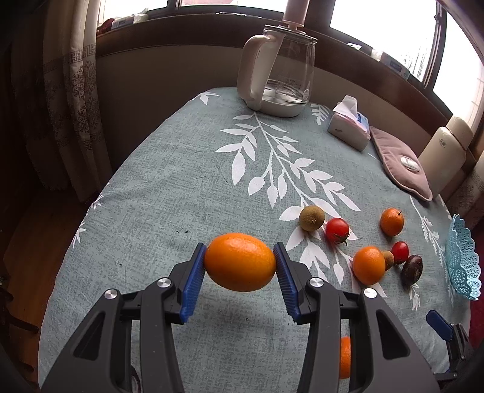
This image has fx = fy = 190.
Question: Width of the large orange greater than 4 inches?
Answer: Nope

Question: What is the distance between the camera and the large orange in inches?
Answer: I'd say 3.8 inches.

